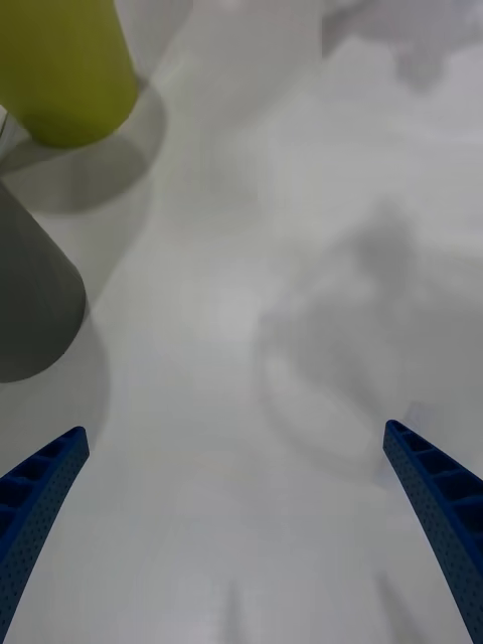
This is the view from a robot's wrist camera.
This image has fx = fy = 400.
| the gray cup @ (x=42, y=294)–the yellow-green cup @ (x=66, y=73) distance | 23.5 centimeters |
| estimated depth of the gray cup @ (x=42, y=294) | 32.8 centimeters |
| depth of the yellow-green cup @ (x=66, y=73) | 39.2 centimeters |
